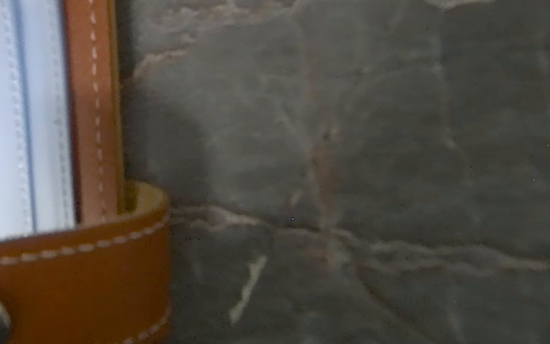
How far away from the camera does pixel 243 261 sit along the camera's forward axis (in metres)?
0.09

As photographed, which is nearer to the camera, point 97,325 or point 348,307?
point 97,325

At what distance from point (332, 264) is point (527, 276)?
28 millimetres

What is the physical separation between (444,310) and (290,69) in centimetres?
4.4

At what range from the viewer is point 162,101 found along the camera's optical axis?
0.09 meters

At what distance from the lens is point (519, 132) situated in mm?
86

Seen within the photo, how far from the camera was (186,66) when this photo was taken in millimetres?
85

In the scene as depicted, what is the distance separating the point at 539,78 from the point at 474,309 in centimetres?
3.6

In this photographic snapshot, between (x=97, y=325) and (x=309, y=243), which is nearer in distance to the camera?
(x=97, y=325)

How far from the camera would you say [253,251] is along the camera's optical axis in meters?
0.09

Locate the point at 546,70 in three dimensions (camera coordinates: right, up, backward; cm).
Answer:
(3.8, 1.5, -8.3)

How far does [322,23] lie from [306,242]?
3.6cm

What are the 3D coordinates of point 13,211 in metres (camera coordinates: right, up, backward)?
(-0.050, -0.008, -0.085)

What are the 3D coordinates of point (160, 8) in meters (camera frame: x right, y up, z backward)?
(-0.021, 0.028, -0.082)

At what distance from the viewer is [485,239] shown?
0.297ft

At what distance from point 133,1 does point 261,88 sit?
1.11 inches

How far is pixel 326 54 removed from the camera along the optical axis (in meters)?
0.08

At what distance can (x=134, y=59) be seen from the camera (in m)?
0.09

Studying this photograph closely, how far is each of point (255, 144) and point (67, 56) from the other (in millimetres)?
37

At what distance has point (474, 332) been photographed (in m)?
0.10
